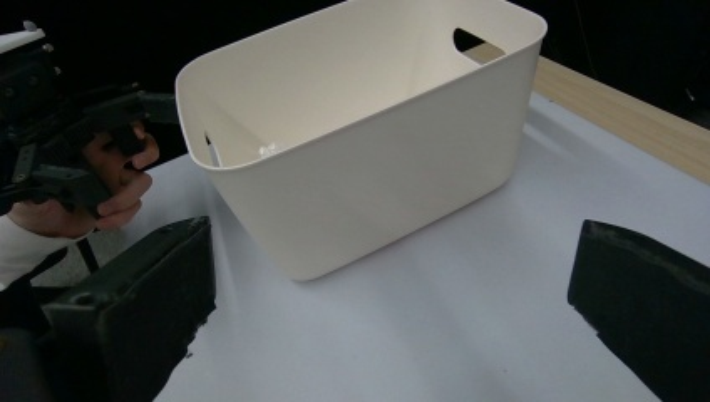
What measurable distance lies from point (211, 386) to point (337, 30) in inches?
13.13

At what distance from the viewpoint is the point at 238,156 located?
36.2 cm

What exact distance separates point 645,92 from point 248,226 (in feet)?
4.380

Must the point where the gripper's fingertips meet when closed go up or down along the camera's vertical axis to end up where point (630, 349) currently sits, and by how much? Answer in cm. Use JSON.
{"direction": "down", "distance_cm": 2.1}

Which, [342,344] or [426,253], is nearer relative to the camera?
[342,344]

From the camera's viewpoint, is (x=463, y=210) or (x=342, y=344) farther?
(x=463, y=210)

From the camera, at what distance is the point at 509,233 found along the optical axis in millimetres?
313

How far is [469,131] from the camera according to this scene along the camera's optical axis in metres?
0.264

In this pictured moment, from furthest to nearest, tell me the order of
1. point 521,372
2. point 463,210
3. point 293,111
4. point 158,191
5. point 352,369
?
1. point 158,191
2. point 293,111
3. point 463,210
4. point 352,369
5. point 521,372

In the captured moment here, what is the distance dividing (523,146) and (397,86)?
0.509ft

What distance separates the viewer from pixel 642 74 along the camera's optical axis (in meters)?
1.096

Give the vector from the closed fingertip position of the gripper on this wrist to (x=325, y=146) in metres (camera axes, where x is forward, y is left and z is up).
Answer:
(0.104, 0.026, 0.039)

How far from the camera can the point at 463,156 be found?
28.1 centimetres

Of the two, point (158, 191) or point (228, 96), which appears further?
point (158, 191)

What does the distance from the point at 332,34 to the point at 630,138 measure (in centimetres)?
33.5

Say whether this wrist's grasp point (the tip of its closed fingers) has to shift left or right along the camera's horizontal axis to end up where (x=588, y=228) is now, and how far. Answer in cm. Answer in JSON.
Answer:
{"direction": "right", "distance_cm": 3.8}

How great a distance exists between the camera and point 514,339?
255 millimetres

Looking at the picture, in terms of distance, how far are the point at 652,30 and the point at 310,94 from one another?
1.184 m

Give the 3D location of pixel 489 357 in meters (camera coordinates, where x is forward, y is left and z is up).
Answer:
(0.251, -0.094, -0.109)

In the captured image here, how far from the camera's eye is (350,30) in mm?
366

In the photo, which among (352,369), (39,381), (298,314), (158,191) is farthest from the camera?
(158,191)

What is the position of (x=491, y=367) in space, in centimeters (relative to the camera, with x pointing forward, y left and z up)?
(24.6, -9.3, -11.4)

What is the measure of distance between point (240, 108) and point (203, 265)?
0.314m

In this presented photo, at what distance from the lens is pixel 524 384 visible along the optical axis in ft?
0.773

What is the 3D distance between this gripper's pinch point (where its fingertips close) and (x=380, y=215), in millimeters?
173

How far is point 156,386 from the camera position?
6.1cm

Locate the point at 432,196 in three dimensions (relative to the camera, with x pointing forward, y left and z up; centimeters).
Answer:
(29.8, -6.4, 0.3)
